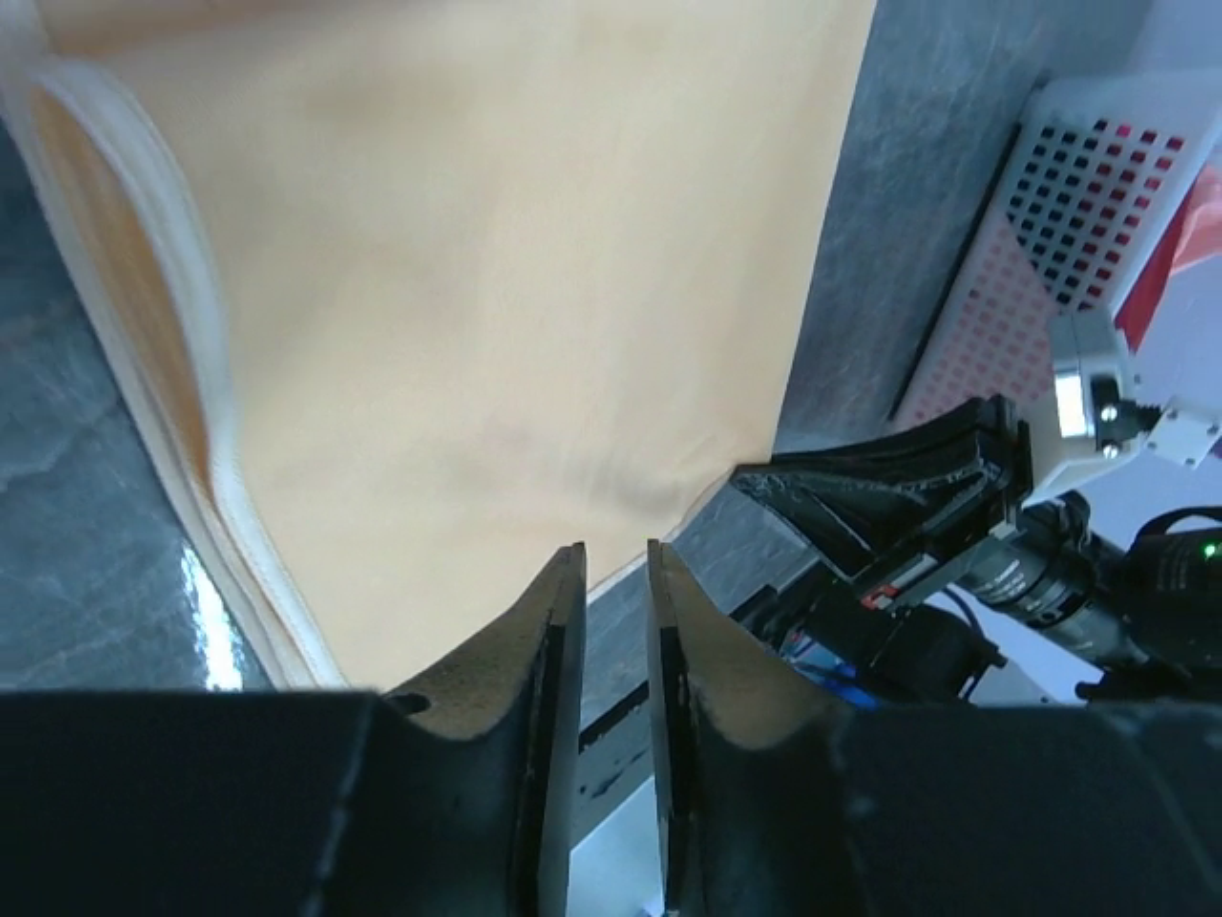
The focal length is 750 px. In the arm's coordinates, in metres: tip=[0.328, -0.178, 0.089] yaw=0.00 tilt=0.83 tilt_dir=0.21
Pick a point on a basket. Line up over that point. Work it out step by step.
Basket: at (1089, 191)
Spot straight below the gripper: (380, 389)
Gap right in the image ≈ 0.433 m
Gap up in the image ≈ -0.060 m (as if seen from straight overhead; perspective puts the point's pixel above the landing spot)
Image right, in the arm's axes = (cos(yaw), sin(yaw)) = (cos(0.00), sin(0.00)) = (1.000, 0.000)
Image up, in the arm's axes = (-sin(yaw), cos(yaw)) = (0.000, 1.000)
Move = gap right * image right + gap up * image up = 0.433 * (1.000, 0.000) + (-0.060) * (0.000, 1.000) = (0.433, -0.060) m
Target = tip + move = (0.328, -0.178) + (0.433, -0.060) = (0.761, -0.238) m
Length of the move = sqrt(0.433^2 + (-0.060)^2) = 0.437 m
Already lined up (within 0.02 m)? 0.437 >= 0.02, so no
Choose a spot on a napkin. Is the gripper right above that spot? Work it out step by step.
Napkin: at (478, 289)
Spot straight below the gripper: (380, 389)
Gap right in the image ≈ 0.034 m
Gap up in the image ≈ 0.015 m
Image right, in the arm's axes = (cos(yaw), sin(yaw)) = (cos(0.00), sin(0.00)) = (1.000, 0.000)
Image up, in the arm's axes = (-sin(yaw), cos(yaw)) = (0.000, 1.000)
Move = gap right * image right + gap up * image up = 0.034 * (1.000, 0.000) + 0.015 * (0.000, 1.000) = (0.034, 0.015) m
Target = tip + move = (0.328, -0.178) + (0.034, 0.015) = (0.362, -0.163) m
Length of the move = sqrt(0.034^2 + 0.015^2) = 0.037 m
Lined up (within 0.02 m)? 0.037 >= 0.02, so no
